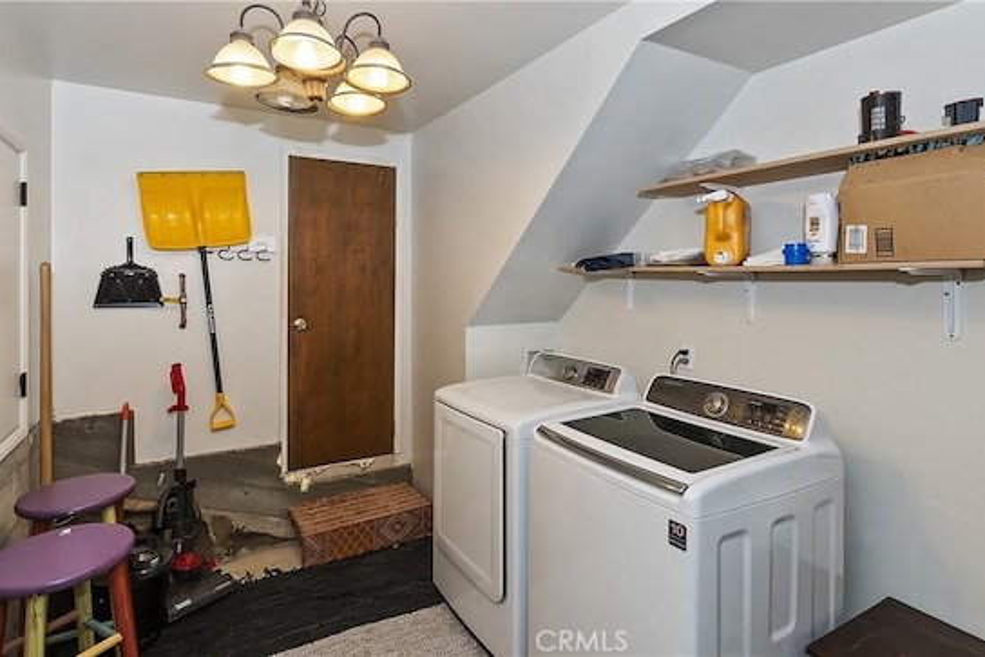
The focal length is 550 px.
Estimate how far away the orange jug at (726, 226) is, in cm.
199.2
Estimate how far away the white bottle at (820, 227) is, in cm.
169.7
